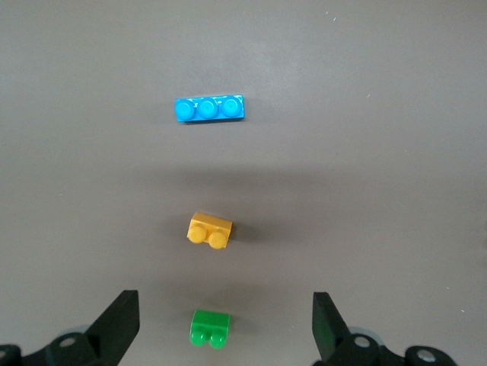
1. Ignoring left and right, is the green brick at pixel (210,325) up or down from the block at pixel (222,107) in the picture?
Down
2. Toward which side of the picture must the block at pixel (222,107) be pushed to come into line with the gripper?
Right
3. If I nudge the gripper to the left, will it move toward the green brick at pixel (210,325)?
Yes
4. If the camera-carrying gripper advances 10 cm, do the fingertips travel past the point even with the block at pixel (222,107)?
No
